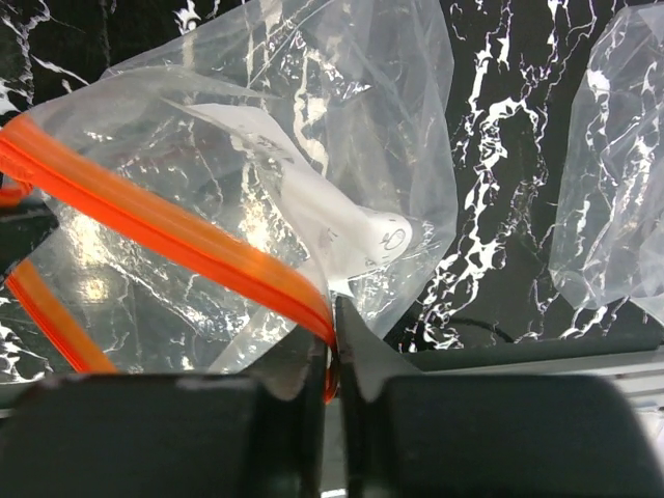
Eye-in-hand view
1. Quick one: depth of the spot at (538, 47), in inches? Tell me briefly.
From where the picture was taken, the spot at (538, 47) is about 11.0 inches away.
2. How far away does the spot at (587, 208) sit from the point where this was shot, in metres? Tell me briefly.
The spot at (587, 208) is at a depth of 0.344 metres.
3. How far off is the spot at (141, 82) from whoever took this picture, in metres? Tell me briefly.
The spot at (141, 82) lies at roughly 0.233 metres from the camera.
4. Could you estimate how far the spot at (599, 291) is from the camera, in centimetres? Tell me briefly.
In camera coordinates, the spot at (599, 291) has a depth of 37.7 centimetres.
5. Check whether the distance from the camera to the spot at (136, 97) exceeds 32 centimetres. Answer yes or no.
no
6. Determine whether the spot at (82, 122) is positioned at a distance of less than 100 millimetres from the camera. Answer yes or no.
no
